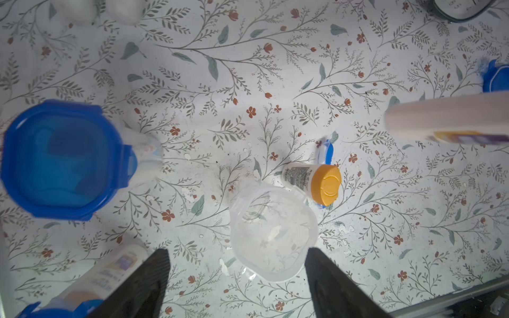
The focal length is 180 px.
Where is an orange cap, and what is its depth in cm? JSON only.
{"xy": [326, 182], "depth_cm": 19.1}
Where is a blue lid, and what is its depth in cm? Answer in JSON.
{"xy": [67, 162], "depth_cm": 13.9}
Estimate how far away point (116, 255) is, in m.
0.24
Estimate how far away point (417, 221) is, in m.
0.32
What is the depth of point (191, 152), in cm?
28.3
